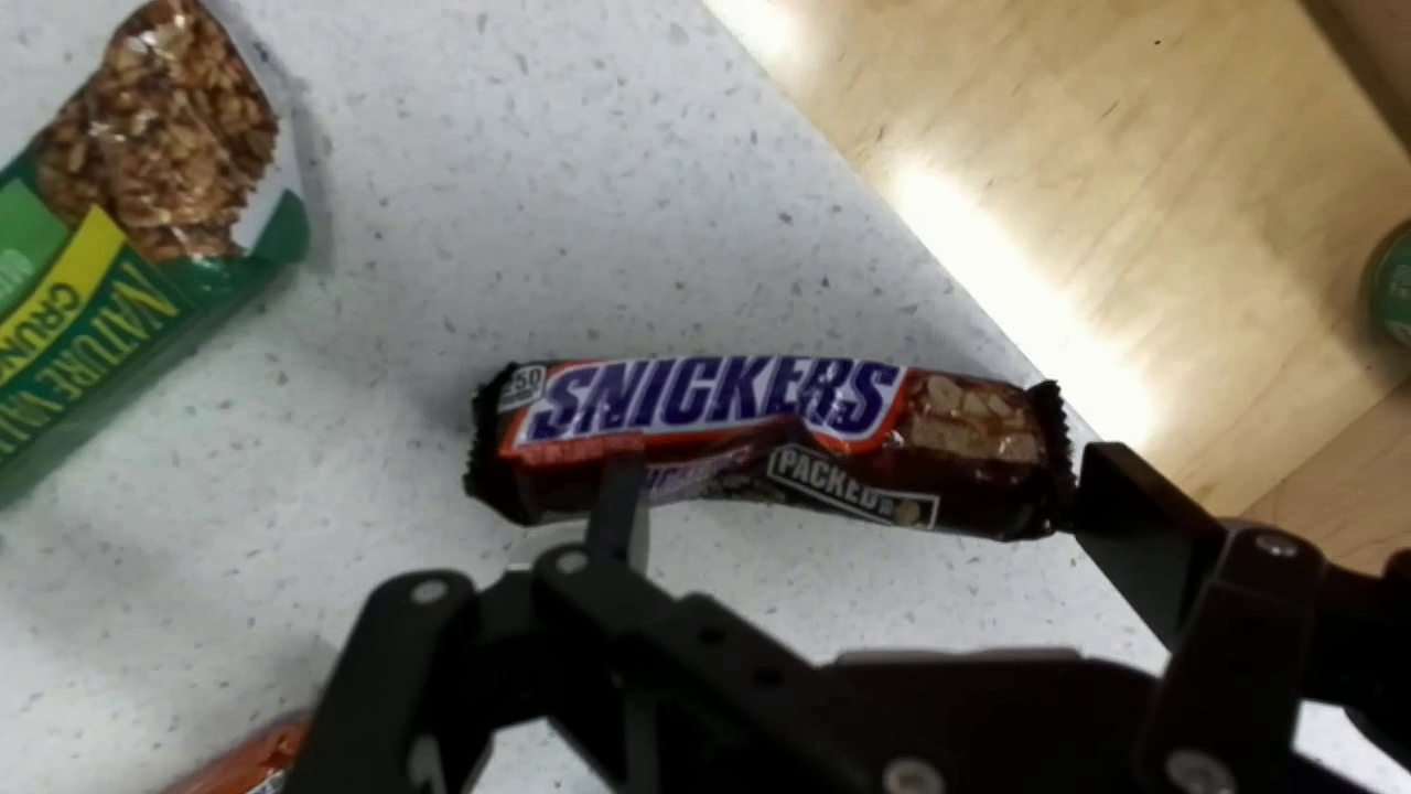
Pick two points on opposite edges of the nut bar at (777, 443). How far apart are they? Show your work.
Physical size: about 12.2 cm
Edges: (477, 434), (1070, 453)
Size in the image = sqrt((1070 - 477)^2 + (453 - 434)^2) = 593 px
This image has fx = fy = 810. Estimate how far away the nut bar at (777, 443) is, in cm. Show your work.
Distance = focal length * physical size / size in the image = 810 * 12.2 / 593 = 16.7 cm
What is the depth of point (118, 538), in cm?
18.6
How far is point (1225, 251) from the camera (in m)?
0.34
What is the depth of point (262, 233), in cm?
15.4
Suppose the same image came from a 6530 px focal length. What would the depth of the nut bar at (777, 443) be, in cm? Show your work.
Distance = focal length * physical size / size in the image = 6530 * 12.2 / 593 = 134.3 cm
